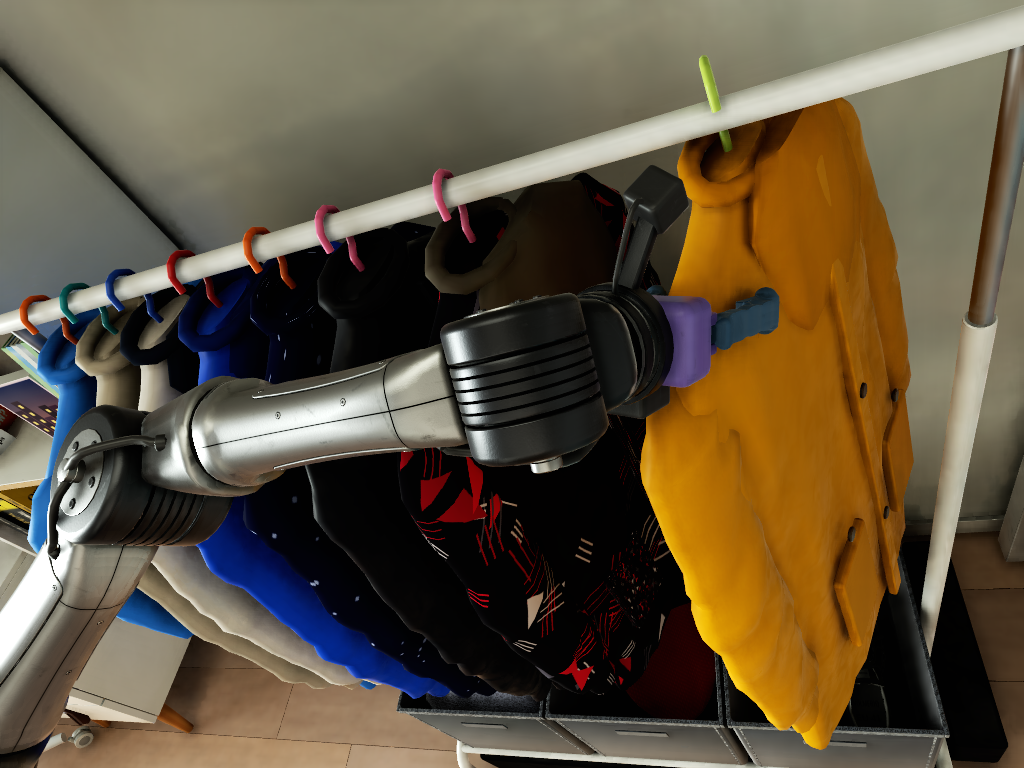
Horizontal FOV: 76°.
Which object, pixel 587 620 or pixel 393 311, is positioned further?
pixel 587 620

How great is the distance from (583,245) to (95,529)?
45.6 cm

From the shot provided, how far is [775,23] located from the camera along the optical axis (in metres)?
0.729

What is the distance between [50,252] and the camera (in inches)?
35.40

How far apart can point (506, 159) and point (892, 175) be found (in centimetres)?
50.9

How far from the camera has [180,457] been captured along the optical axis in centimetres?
39.7

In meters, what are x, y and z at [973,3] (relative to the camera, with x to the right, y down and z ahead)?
(0.488, -0.403, 0.691)

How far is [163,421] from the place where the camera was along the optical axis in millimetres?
417

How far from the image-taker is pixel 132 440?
410mm

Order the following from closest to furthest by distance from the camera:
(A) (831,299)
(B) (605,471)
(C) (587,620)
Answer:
(A) (831,299)
(B) (605,471)
(C) (587,620)

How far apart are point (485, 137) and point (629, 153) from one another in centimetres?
46.3

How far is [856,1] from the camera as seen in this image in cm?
70.3

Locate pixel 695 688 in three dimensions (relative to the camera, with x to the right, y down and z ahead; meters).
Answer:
(0.380, 0.631, 1.353)

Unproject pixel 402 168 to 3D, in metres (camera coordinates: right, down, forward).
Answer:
(-0.157, -0.309, 0.938)

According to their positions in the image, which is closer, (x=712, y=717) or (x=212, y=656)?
(x=712, y=717)

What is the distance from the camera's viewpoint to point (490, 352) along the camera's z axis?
0.278m

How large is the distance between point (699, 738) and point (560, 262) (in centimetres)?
93.0

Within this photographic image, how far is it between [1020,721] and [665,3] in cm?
145.8

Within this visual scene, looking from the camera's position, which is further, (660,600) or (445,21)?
(660,600)

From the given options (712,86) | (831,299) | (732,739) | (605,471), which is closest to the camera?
(712,86)

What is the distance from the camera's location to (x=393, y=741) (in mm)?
1729

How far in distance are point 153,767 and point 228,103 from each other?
6.567ft

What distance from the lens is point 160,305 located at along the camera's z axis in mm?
718
